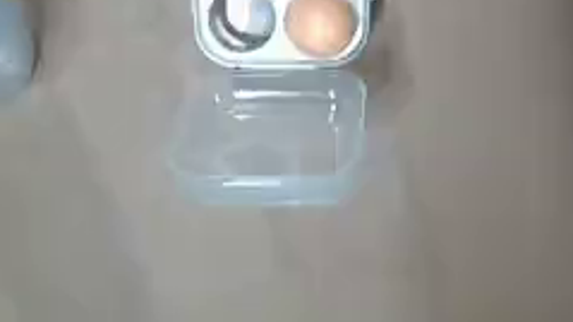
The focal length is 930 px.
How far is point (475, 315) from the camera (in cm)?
61.3
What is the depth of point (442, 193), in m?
0.598
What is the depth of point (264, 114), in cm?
55.0
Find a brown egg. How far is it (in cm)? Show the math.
Pixel: (320, 20)
Opposite edges: (286, 22), (356, 22)
Size in pixels = 356 - 286 = 70 px
True size ≈ 4.0 cm
Distance from the camera = focal length × true size / size in pixels = 930 × 4.0 / 70 = 53.1 cm
